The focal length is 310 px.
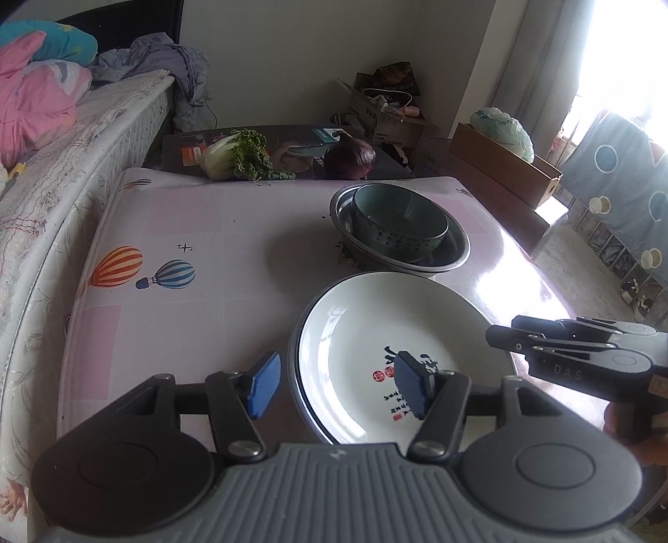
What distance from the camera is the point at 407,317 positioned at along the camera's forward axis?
0.28 meters

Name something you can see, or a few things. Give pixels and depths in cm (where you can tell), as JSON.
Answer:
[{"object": "leafy cabbage", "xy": [234, 154], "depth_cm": 46.8}, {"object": "white plate", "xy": [397, 355]}]

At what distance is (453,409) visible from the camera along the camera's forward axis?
0.07 meters

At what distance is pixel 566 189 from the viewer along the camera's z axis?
190.1 centimetres

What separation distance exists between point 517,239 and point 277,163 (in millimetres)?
797

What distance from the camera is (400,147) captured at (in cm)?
158.9

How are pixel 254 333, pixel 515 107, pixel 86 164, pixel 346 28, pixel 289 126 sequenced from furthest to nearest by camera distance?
pixel 346 28
pixel 515 107
pixel 289 126
pixel 86 164
pixel 254 333

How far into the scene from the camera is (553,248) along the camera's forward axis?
5.244 ft

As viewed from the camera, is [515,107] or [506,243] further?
[515,107]

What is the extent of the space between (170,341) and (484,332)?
28.3cm

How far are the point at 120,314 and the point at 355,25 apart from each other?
185.8cm

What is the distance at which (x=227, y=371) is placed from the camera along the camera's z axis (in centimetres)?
23.1

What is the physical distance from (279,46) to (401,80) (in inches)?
27.74

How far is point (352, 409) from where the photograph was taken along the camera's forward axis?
0.22m

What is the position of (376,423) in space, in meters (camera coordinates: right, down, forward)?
(0.029, 0.105, 0.215)

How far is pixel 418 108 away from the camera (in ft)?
4.64

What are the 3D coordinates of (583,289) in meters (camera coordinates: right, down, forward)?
(1.411, 0.034, 1.373)

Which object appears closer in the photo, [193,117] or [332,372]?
[332,372]
